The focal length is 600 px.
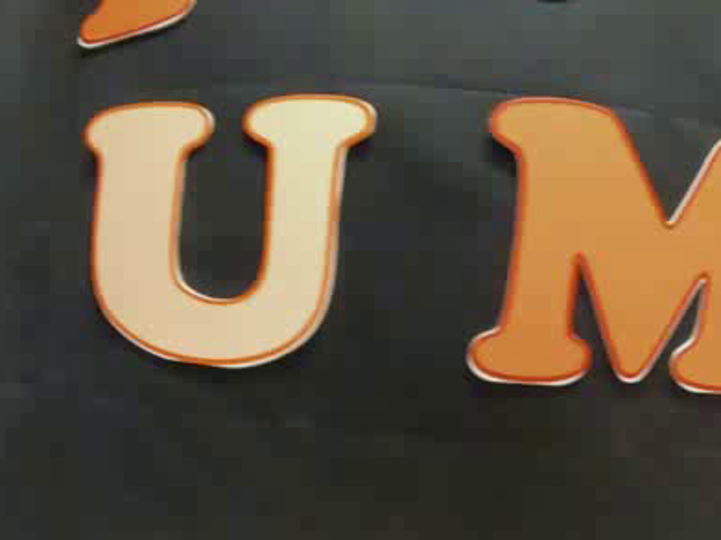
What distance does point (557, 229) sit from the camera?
608 mm

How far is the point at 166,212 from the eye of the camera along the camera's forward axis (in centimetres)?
64.2

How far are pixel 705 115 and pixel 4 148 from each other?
2.960 ft

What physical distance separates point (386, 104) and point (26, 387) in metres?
0.579

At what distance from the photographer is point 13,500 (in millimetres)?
614

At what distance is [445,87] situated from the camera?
641 millimetres

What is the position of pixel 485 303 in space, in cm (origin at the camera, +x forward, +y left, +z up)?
(60.5, -13.1, -3.8)

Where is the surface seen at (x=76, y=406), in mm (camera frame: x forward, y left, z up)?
(635, 346, -176)

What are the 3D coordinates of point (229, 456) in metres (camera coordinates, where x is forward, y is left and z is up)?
(0.613, 0.149, -0.231)

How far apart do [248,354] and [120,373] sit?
0.165 metres

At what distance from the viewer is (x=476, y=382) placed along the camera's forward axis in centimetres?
59.6

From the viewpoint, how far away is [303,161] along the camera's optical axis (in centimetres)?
63.1

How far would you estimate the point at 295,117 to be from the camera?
0.638 metres

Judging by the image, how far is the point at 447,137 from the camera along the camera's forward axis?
63.2cm

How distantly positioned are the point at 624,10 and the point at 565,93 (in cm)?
18.5

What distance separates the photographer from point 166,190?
64.5 centimetres

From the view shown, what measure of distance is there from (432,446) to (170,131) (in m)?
0.503

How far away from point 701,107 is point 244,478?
0.747 metres
